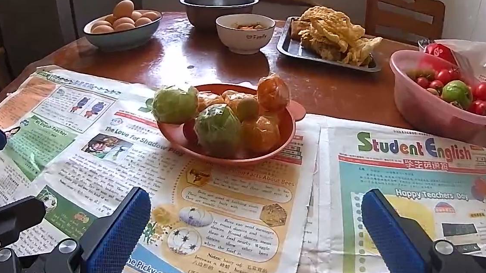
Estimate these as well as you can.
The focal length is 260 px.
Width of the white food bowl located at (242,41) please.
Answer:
Probably around 10.2 centimeters.
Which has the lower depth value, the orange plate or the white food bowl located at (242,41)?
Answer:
Should be the orange plate.
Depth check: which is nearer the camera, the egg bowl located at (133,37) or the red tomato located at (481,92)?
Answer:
Should be the red tomato.
